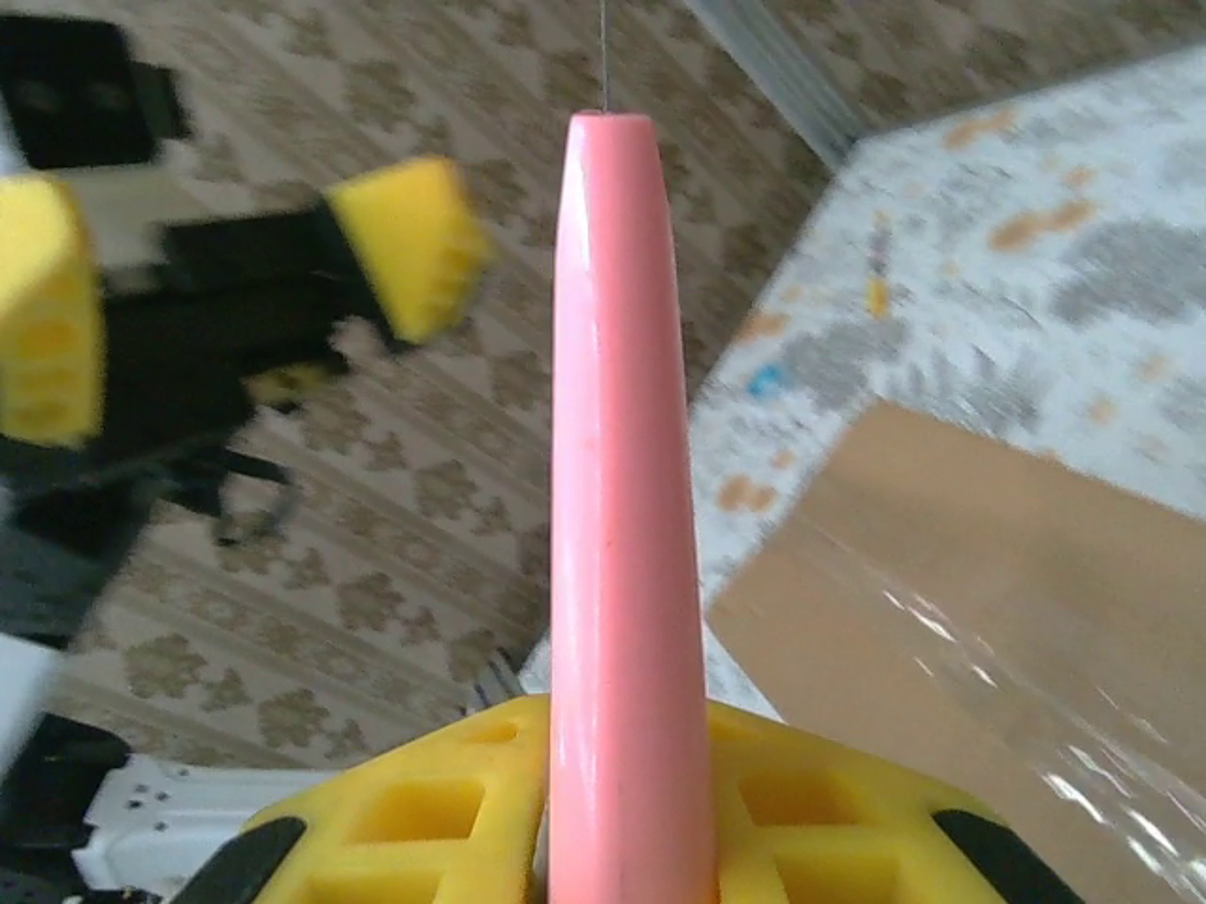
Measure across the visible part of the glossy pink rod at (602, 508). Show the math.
True span ≈ 1.1 cm
Edge pixels: (553, 508), (690, 508)
Span in the image = 690 − 553 = 137 px
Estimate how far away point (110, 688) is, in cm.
67.8
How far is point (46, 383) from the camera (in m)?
0.160
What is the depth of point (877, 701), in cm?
25.6
